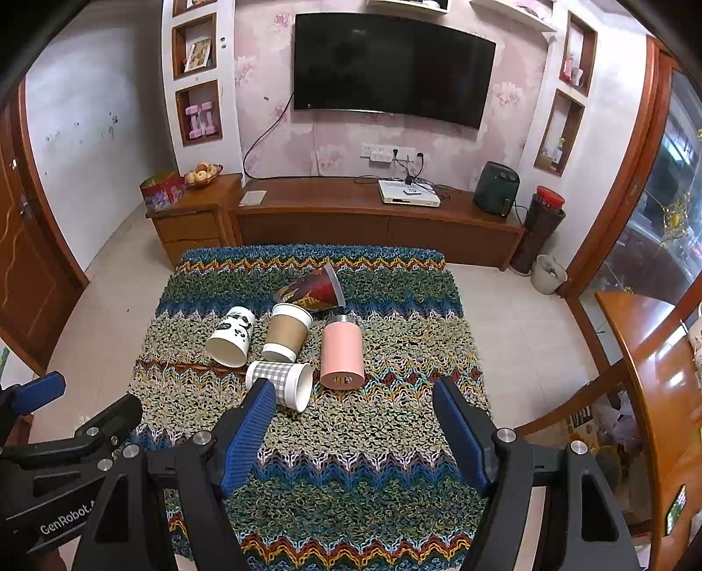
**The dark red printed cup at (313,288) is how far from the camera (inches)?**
17.8

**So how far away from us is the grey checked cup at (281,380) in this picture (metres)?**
0.348

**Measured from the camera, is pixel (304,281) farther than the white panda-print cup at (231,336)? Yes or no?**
yes

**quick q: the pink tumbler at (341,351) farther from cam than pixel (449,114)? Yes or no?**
no

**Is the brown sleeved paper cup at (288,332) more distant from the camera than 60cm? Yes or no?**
no

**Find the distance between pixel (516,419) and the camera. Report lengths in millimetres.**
1011

